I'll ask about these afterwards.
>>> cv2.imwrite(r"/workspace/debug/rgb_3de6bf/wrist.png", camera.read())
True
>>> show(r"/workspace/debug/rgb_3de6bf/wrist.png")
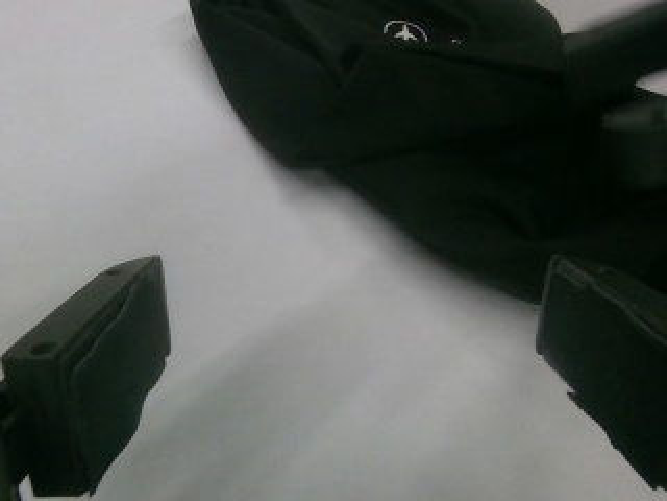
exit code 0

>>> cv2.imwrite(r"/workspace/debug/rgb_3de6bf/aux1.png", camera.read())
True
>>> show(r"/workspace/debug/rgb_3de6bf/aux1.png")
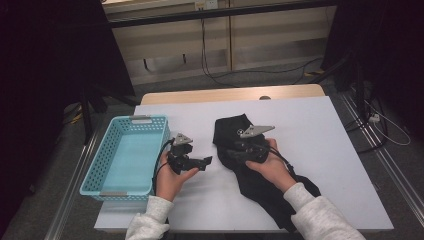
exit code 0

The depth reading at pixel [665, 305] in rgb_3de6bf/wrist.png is seventy-seven millimetres.
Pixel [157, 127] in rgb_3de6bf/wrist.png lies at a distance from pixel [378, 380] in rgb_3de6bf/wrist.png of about one hundred thirty millimetres.
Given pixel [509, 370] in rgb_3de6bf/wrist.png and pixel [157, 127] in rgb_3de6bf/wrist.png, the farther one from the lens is pixel [157, 127] in rgb_3de6bf/wrist.png.
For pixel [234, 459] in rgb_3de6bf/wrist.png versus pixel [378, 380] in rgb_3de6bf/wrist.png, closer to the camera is pixel [234, 459] in rgb_3de6bf/wrist.png.
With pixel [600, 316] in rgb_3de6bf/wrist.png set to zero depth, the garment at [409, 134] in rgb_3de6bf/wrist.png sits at eighty-three millimetres.
